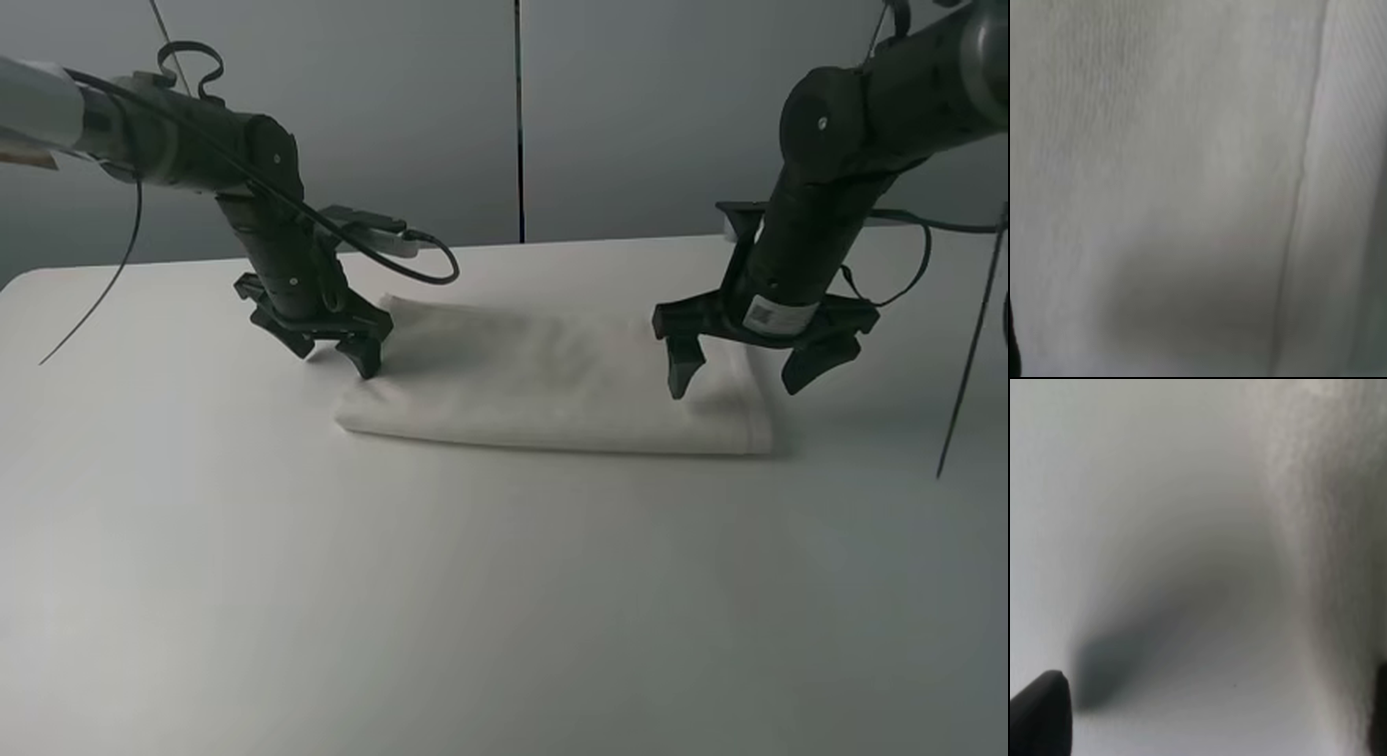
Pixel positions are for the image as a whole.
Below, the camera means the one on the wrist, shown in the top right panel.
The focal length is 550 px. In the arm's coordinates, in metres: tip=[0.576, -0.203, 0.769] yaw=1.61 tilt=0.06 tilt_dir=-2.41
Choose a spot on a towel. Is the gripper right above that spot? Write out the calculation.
Towel: at (1145, 126)
Where the gripper would land: (1228, 234)
Gap right in the picture ≈ -0.023 m
Gap up in the picture ≈ 0.029 m
Picture right, in the arm's axes = (cos(yaw), sin(yaw)) = (cos(1.61), sin(1.61)) = (-0.039, 0.999)
Picture up, in the arm's axes = (-sin(yaw), cos(yaw)) = (-0.999, -0.039)
Move = gap right × picture right + gap up × picture up = -0.023 × (-0.039, 0.999) + 0.029 × (-0.999, -0.039) = (-0.028, -0.024) m
Goal = tip + move = (0.576, -0.203) + (-0.028, -0.024) = (0.548, -0.227) m
Length of the move = √((-0.028)² + (-0.024)²) = 0.037 m
Lined up (within 0.02 m)? 0.037 ≥ 0.02, so no
